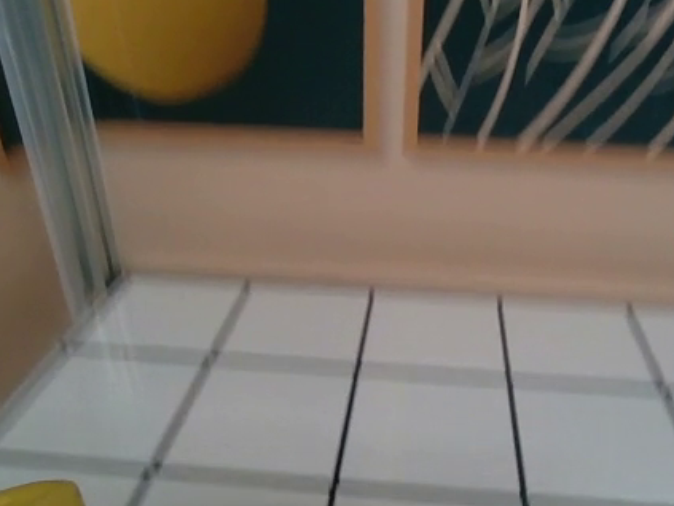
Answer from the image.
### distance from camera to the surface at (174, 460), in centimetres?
Depth: 34.9cm.

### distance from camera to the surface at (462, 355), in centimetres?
The camera is 42.7cm from the surface at (462, 355).

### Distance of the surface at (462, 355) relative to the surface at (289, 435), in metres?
Straight line: 0.136m.

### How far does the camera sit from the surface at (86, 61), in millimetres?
About 503mm.

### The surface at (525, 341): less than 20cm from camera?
No

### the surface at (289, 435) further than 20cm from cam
Yes

